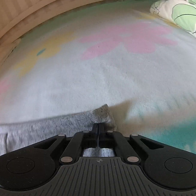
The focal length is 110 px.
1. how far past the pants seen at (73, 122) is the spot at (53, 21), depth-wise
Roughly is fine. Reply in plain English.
Depth-wise, the spot at (53, 21) exceeds the pants seen at (73, 122) by 23 in.
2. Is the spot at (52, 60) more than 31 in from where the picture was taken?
no
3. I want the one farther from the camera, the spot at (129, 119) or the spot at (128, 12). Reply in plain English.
Comparing the spot at (128, 12) and the spot at (129, 119), the more distant object is the spot at (128, 12).
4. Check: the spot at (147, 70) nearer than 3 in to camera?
no
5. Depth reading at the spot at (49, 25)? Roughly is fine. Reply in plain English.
The camera sees the spot at (49, 25) at a depth of 27 in.
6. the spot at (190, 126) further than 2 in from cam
yes
